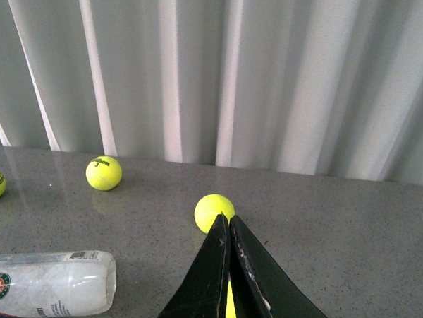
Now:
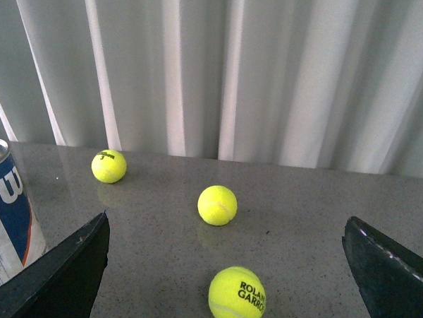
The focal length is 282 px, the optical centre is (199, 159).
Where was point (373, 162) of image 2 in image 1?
[372, 168]
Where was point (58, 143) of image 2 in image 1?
[52, 148]
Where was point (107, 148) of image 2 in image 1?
[103, 153]
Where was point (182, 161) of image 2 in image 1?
[178, 167]
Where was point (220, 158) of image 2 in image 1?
[217, 164]
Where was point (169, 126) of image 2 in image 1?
[166, 132]
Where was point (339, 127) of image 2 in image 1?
[338, 133]
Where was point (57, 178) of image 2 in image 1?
[50, 185]
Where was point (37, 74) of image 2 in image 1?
[30, 78]
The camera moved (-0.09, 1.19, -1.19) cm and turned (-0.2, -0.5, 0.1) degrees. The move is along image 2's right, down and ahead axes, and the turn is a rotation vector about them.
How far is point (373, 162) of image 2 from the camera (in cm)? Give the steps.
In image 1: (372, 168)
Lens distortion: small
Without the rotation = (372, 168) rotated by (0.2, 0.5, -0.1) degrees = (375, 167)
Parallax in y = 167 − 162 = 5 px, too small to triangulate
Estimated depth ≈ 63.6 cm
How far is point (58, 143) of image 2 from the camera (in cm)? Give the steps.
In image 1: (52, 148)
Lens distortion: small
Without the rotation = (52, 148) rotated by (0.2, 0.5, -0.1) degrees = (55, 147)
Parallax in y = 147 − 143 = 4 px, too small to triangulate
Estimated depth ≈ 72.5 cm
